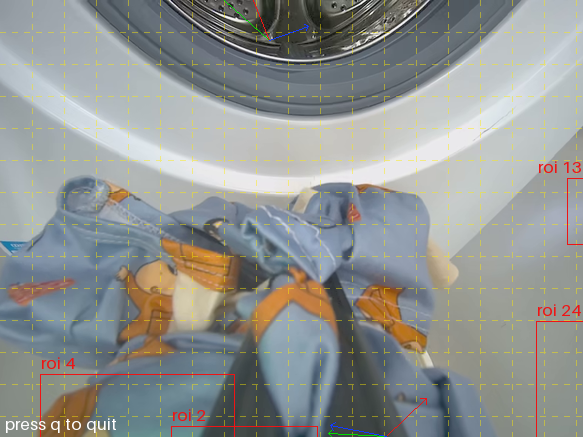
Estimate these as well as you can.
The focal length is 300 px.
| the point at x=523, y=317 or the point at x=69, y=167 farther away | The point at x=523, y=317. |
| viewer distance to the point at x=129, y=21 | 184mm. |
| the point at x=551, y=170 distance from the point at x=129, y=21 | 974mm. |
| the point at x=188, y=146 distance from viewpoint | 256mm. |
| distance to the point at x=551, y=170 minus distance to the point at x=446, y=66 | 525mm. |
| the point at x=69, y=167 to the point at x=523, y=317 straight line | 642mm. |
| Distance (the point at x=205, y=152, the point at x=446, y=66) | 209mm. |
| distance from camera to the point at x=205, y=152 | 264mm. |
